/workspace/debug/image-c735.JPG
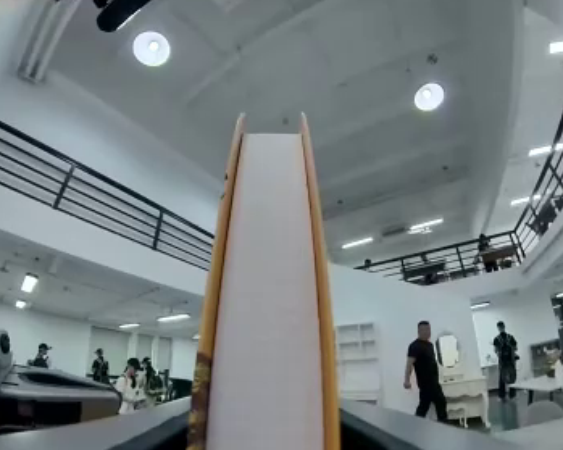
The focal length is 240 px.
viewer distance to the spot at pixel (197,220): 454 centimetres
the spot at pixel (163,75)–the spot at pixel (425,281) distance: 731 centimetres
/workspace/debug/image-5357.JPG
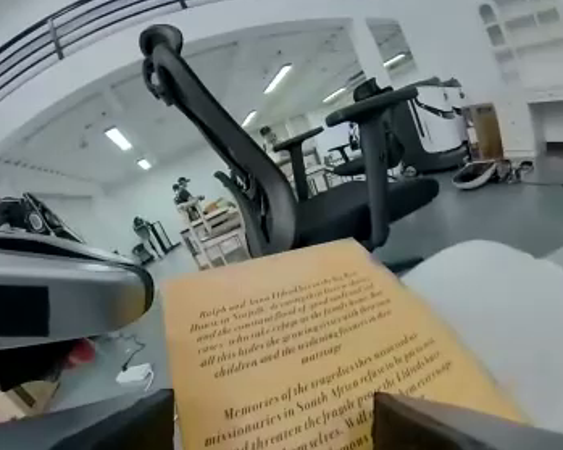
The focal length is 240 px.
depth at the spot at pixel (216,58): 330 centimetres
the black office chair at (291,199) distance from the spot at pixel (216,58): 374 centimetres
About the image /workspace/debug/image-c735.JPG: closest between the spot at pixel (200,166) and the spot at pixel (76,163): the spot at pixel (76,163)
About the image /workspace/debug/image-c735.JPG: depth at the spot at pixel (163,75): 404 centimetres
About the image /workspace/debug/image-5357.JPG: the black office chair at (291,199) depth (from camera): 58 centimetres
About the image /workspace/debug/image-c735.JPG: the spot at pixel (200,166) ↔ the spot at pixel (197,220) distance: 117 centimetres
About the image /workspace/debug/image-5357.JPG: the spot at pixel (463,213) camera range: 143 centimetres
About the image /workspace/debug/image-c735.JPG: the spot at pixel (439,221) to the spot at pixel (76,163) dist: 977 centimetres
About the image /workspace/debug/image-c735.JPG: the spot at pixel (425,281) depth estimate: 566 centimetres
